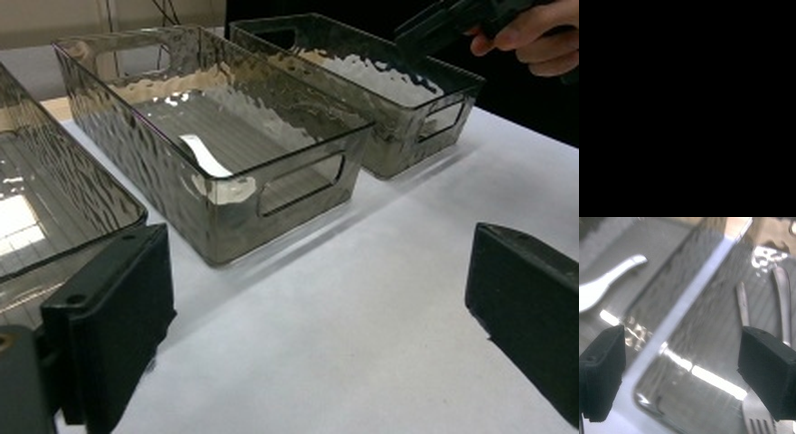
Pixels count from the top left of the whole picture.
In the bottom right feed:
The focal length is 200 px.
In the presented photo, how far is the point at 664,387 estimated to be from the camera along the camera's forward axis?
0.20 meters

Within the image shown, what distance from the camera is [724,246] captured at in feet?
0.96

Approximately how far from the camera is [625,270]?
257 millimetres

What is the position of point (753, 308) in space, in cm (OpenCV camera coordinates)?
(7.8, -2.0, 24.5)

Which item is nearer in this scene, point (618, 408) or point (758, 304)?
point (618, 408)

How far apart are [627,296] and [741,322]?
0.15 metres

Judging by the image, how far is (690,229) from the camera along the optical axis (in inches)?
12.19

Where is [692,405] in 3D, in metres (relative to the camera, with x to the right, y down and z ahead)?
(0.004, 0.078, 0.194)

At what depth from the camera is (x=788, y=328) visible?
0.23 meters

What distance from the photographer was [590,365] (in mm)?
62

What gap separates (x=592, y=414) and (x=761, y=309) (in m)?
0.22

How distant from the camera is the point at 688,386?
7.96 inches

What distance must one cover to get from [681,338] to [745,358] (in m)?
0.08

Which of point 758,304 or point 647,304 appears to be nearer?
point 647,304

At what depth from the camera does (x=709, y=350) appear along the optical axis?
220mm

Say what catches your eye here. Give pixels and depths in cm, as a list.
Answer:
- shiny steel fork [762, 416]: 18.9 cm

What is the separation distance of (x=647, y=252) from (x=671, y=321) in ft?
0.40

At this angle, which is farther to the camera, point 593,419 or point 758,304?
point 758,304
